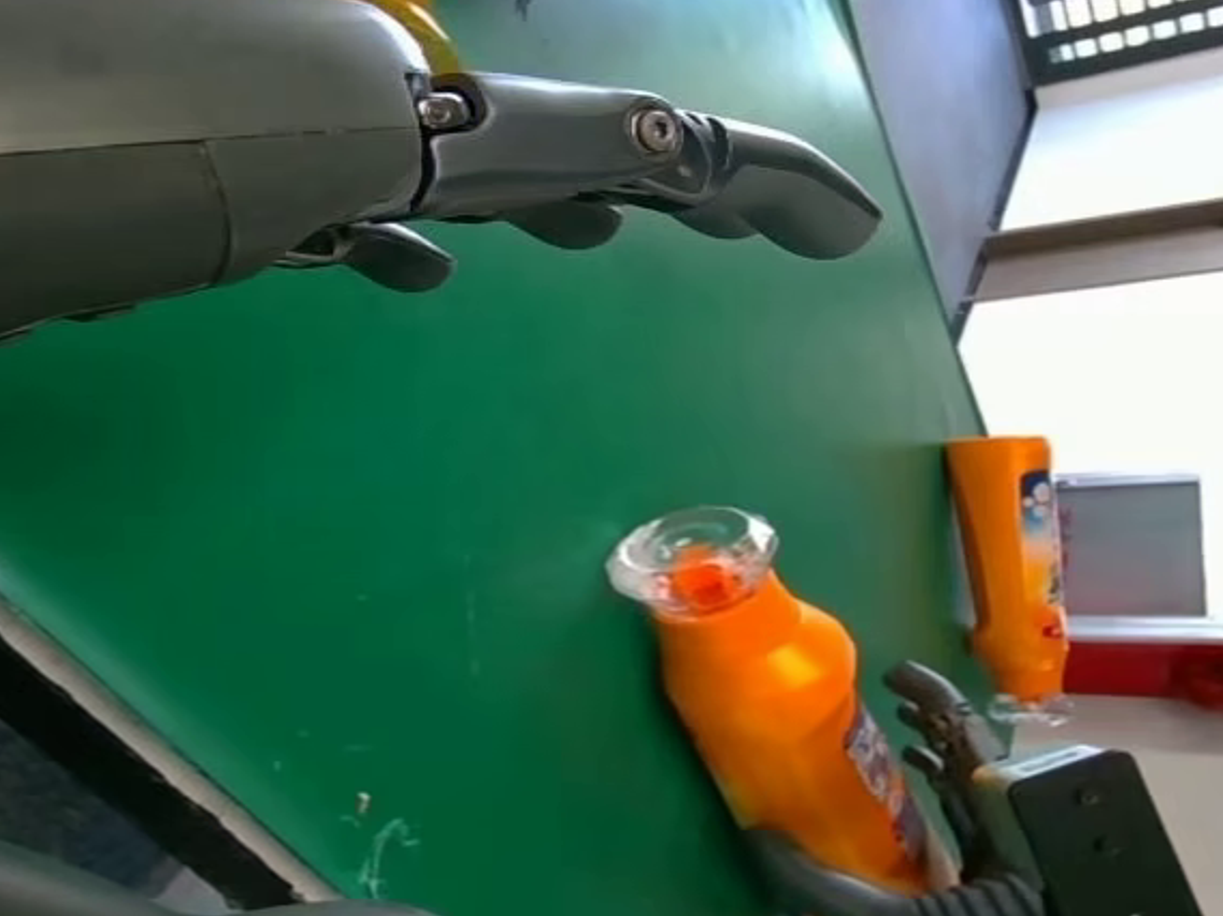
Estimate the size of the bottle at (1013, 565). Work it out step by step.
Real span ≈ 18.1 cm
Opposite edges: (996, 437), (1034, 721)
Span in pixels = √((1034 − 996)² + (721 − 437)²) = 287 px
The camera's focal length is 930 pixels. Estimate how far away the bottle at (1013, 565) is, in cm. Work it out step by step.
Depth = focal length × real span / span in pixels = 930 × 18.1 / 287 = 58.7 cm
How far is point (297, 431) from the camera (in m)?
0.23
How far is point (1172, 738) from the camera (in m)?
1.01
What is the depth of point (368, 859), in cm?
23.7
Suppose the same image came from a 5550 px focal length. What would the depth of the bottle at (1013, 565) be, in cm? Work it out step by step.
Depth = focal length × real span / span in pixels = 5550 × 18.1 / 287 = 350.0 cm
